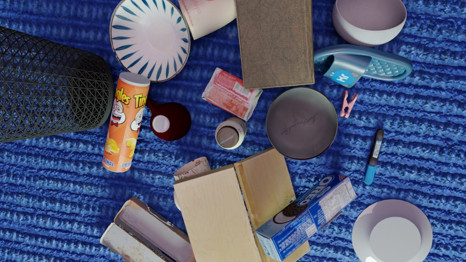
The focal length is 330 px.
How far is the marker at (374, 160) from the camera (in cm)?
72.4
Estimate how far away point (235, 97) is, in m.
0.71
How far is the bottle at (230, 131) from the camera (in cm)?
67.1
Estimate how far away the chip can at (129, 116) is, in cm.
71.4
